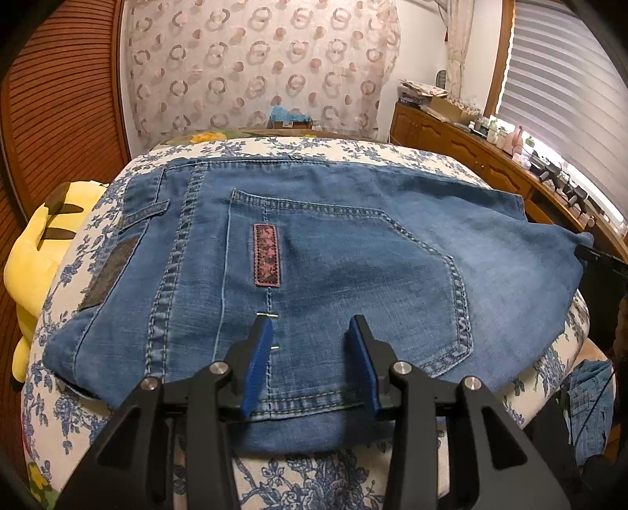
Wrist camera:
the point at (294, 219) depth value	173 mm
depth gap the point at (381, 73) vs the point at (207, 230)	1418 mm
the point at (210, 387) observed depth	66 mm
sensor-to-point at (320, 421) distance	90 mm
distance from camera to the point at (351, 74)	1559 mm
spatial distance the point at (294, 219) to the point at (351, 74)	2097 mm
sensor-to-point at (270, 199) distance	180 mm
